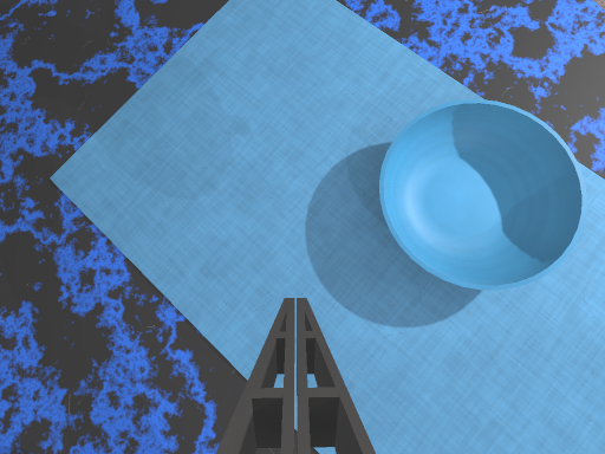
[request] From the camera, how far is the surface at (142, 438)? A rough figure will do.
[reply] ~24 centimeters
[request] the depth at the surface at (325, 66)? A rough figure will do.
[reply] ~28 centimeters
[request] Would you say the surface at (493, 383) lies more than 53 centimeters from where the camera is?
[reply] no
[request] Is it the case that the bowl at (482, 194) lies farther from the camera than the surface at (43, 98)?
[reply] no
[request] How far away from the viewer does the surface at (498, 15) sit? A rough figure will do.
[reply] ~28 centimeters
